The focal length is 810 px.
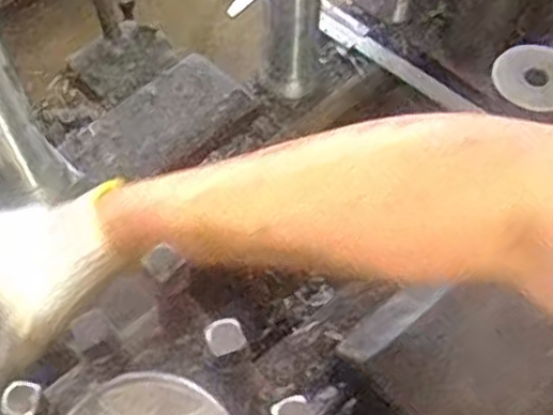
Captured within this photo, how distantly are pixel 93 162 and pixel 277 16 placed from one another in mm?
192

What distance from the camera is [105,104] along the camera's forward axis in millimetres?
701

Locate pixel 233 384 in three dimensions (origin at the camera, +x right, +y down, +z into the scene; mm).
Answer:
(-22, 85, 388)

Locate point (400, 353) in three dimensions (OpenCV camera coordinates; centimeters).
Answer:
(7.0, 8.5, 48.6)

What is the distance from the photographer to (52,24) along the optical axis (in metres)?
1.656

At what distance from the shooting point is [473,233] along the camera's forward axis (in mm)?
370

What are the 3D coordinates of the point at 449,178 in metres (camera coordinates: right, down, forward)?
(0.074, -0.013, 0.368)

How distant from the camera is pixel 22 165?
54.4 cm

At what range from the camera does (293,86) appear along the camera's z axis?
735 millimetres

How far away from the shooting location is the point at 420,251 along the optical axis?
0.389 meters

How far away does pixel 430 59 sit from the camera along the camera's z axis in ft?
2.500

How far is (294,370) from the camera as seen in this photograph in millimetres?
601

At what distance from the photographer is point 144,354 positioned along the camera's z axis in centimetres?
39.3

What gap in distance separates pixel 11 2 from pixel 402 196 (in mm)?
1437
